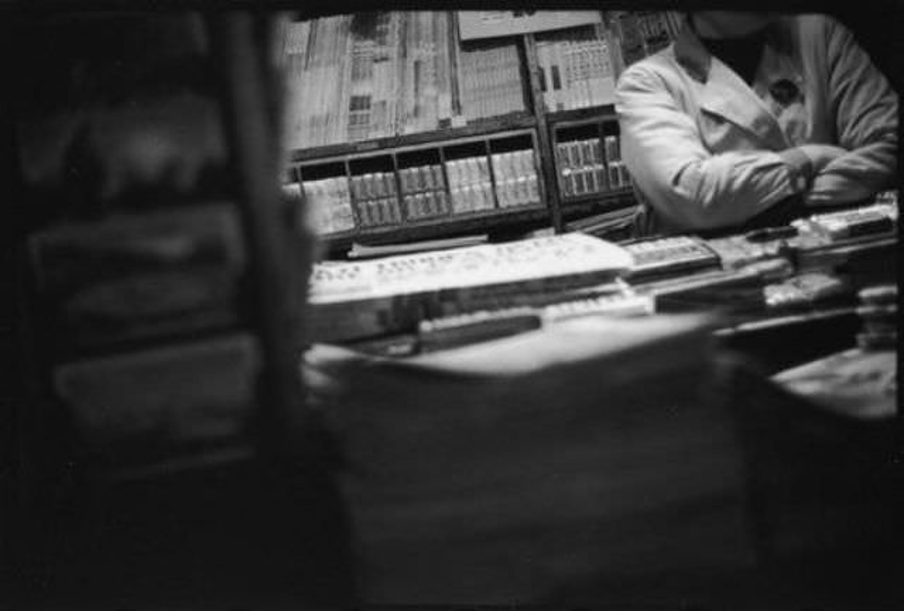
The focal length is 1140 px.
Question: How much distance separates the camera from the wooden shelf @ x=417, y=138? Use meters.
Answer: Estimated at 2.789 m.

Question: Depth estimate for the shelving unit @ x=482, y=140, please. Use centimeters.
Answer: It's 281.6 cm away.

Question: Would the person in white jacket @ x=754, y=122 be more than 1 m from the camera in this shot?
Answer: yes

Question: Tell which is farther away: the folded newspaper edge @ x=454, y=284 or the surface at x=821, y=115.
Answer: The surface at x=821, y=115, by depth.

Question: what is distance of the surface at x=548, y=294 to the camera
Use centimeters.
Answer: About 152.5 cm from the camera.

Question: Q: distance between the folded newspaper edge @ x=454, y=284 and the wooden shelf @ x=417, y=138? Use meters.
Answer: Somewhere around 1.326 m.

